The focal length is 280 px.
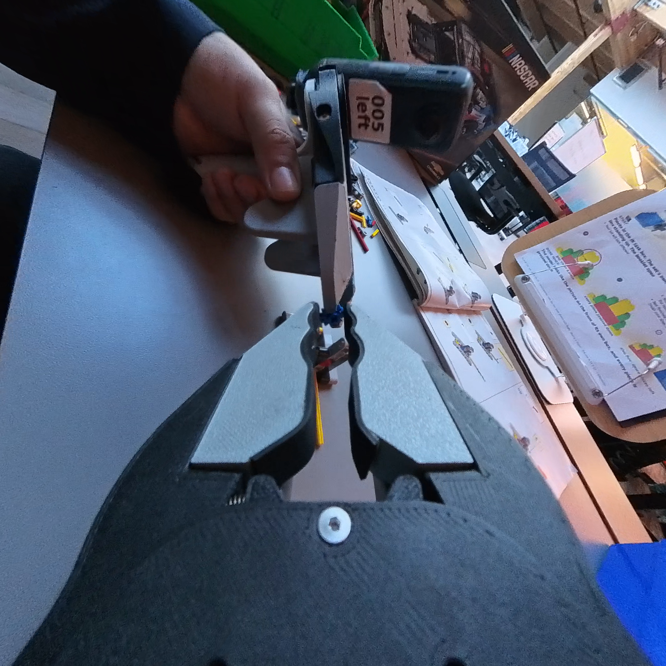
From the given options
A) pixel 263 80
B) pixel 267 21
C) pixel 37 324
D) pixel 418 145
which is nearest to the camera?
pixel 37 324

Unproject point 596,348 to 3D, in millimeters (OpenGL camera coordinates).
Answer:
(382, -23, -405)

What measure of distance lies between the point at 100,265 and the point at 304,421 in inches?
6.19

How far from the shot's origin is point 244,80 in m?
0.159

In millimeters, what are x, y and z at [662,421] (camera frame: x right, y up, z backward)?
(436, -117, -369)

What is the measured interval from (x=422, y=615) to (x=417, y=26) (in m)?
0.819

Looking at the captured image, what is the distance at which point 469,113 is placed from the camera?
2.001 ft

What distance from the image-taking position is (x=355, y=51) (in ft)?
1.329

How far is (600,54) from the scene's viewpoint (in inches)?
194.41

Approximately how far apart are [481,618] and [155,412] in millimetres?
147

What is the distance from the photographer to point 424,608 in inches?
1.60

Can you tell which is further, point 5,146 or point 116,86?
point 5,146

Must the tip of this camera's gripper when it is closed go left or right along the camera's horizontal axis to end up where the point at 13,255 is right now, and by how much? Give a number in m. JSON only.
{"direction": "left", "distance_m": 0.163}

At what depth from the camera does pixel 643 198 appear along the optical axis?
422 millimetres

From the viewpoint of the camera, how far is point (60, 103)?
178 mm

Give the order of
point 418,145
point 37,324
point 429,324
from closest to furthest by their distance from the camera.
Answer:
1. point 37,324
2. point 418,145
3. point 429,324

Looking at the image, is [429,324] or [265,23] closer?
[429,324]

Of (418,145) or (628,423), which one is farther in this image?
(628,423)

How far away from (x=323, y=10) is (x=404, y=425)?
53.3cm

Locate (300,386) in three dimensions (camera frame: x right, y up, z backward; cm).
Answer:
(-1.0, -1.6, -8.5)

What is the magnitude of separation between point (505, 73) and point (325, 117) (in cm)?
67.2

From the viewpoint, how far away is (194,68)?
0.157 m

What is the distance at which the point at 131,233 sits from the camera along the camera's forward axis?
173 mm

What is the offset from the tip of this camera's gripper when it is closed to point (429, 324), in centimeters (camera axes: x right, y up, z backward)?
(11.8, -0.4, -18.6)

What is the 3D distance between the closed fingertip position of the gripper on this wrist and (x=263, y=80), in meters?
0.138

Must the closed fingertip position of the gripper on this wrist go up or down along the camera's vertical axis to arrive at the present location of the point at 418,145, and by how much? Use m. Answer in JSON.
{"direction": "up", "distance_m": 0.125}

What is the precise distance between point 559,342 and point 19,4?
59.4 centimetres
